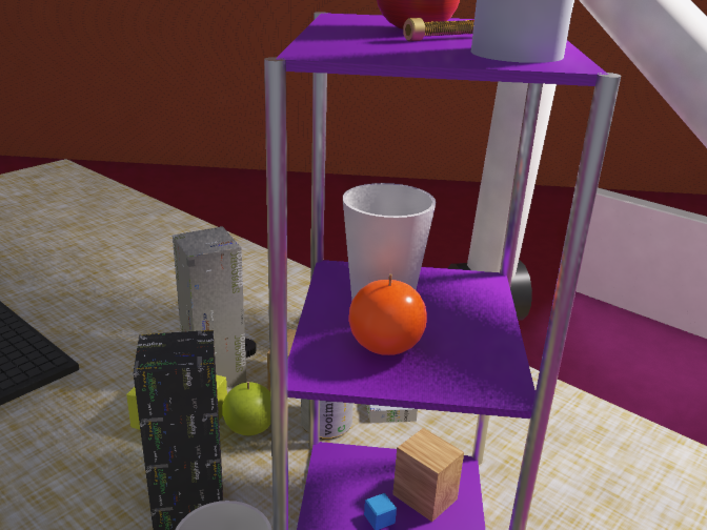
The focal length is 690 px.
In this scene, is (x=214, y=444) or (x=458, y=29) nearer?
(x=458, y=29)

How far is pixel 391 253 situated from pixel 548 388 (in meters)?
0.17

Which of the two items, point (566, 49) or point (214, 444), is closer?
point (566, 49)

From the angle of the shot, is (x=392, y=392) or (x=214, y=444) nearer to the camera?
(x=392, y=392)

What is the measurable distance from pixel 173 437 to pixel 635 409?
164.8cm

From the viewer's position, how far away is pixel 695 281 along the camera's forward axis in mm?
2286

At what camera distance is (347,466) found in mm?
811

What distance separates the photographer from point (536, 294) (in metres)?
2.56

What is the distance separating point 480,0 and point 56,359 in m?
0.78

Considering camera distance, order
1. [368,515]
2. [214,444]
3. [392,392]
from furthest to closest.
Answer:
[368,515]
[214,444]
[392,392]

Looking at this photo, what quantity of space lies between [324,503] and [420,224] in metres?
0.35

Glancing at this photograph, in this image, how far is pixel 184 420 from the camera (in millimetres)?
659

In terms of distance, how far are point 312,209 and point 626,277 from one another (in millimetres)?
1997

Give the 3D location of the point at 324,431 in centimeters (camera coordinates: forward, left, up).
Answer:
(85.3, 3.6, -20.5)

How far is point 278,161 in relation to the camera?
443 millimetres

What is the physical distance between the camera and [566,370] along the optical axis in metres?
2.13

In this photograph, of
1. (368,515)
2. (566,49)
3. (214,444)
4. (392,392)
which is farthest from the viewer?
(368,515)

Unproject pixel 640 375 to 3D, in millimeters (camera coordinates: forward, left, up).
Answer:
(2124, -867, -336)

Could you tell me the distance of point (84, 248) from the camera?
1.31 meters

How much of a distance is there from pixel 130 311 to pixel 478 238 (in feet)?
1.88

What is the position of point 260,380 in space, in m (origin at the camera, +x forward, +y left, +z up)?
(0.964, 0.130, -0.161)

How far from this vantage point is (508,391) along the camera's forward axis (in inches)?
21.37

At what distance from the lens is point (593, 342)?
2.28 m
